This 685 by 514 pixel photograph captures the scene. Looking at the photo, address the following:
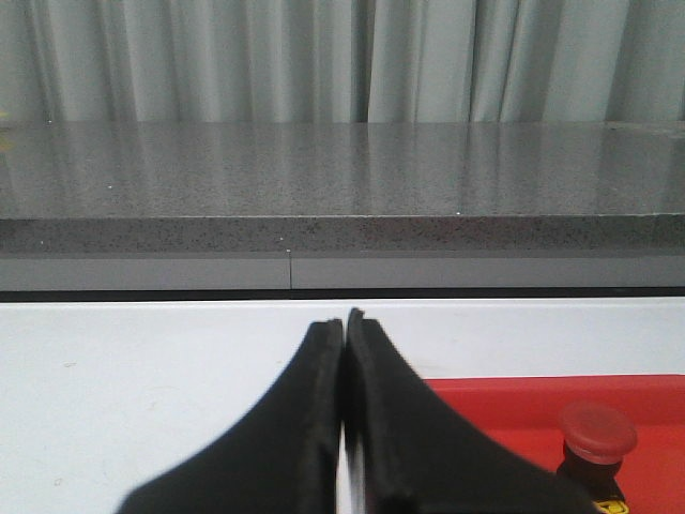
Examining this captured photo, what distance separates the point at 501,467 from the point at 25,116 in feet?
4.022

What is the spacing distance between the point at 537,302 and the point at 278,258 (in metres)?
0.282

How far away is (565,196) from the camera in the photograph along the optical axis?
1.967 ft

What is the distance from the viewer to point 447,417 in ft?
0.256

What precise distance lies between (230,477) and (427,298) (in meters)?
0.538

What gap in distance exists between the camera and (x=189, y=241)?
0.550 m

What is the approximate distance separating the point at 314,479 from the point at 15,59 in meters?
1.203

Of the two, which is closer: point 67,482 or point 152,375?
point 67,482

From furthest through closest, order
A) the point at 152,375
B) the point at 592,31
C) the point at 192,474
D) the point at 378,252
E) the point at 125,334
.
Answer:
1. the point at 592,31
2. the point at 378,252
3. the point at 125,334
4. the point at 152,375
5. the point at 192,474

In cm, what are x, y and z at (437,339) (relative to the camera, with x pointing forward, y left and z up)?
(50.0, -8.9, -10.1)

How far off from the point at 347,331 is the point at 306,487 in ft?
0.192

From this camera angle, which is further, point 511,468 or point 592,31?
point 592,31

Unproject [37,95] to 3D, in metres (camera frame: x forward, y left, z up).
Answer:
(1.072, 0.618, 0.278)

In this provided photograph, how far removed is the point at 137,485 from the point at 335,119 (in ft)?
2.813

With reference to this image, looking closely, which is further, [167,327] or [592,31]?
[592,31]

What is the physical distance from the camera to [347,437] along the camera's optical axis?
0.105 metres

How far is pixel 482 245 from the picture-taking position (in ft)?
1.813

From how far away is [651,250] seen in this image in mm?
560

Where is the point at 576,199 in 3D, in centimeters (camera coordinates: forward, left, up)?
(58.6, -25.9, 3.7)

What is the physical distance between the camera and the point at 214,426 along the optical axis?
15.40 inches

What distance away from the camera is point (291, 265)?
0.567 meters

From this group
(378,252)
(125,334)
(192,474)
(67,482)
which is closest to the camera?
(192,474)

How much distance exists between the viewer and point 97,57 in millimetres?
1060
